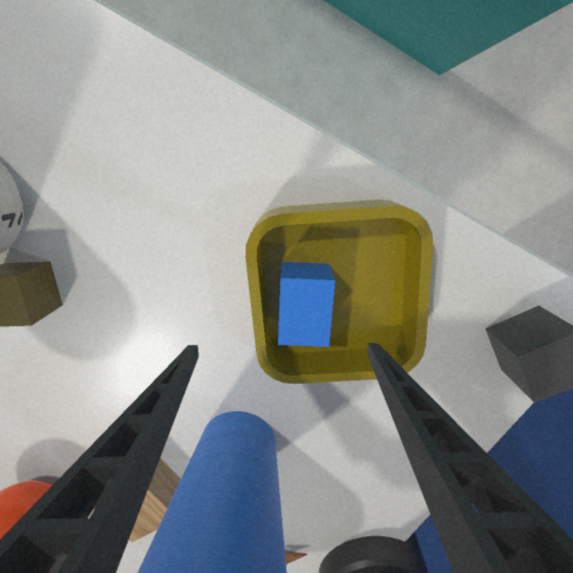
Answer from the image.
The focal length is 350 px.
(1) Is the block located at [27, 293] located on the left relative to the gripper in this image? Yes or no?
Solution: yes
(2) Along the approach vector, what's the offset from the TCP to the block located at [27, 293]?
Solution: ~5.4 centimetres
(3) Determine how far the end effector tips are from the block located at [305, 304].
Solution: ~4.4 centimetres
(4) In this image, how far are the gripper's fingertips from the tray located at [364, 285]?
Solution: ~8.6 centimetres
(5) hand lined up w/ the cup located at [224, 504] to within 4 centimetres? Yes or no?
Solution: no
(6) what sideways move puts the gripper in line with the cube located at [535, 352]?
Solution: right by 13.3 centimetres
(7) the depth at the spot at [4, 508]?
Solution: ~22.5 centimetres
